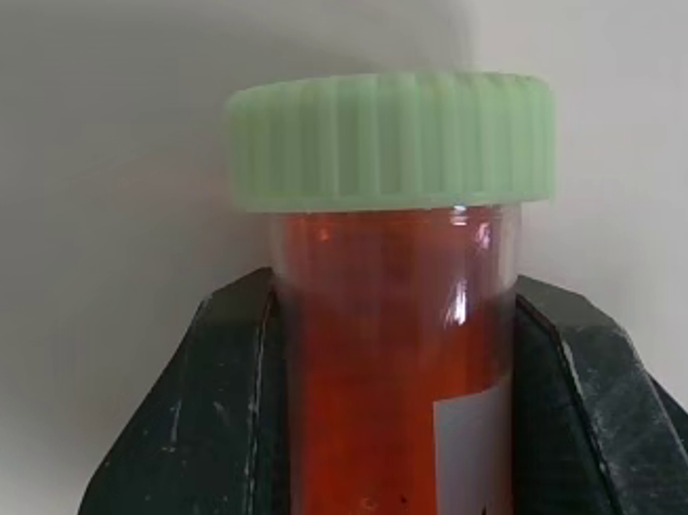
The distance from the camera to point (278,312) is 84 mm.
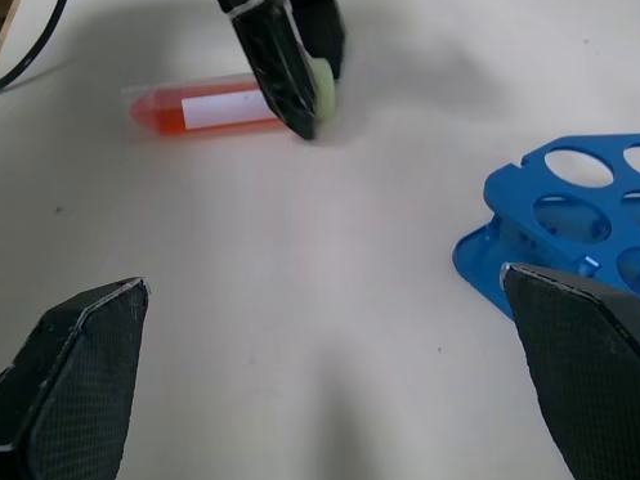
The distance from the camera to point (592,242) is 178 mm.
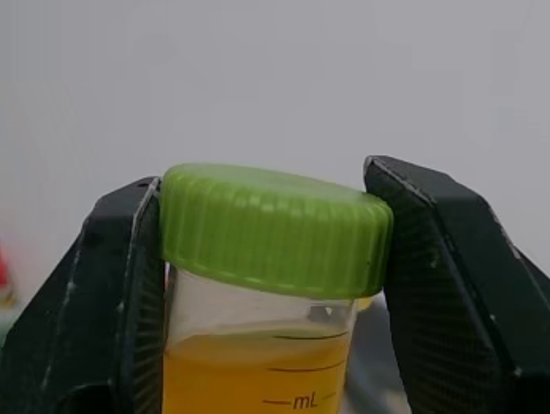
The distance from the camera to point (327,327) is 87 mm.
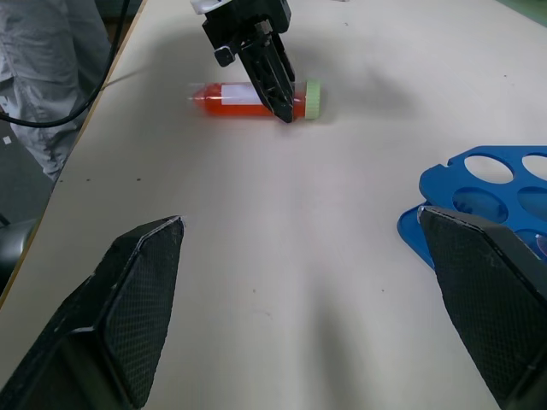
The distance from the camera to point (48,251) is 202 mm.
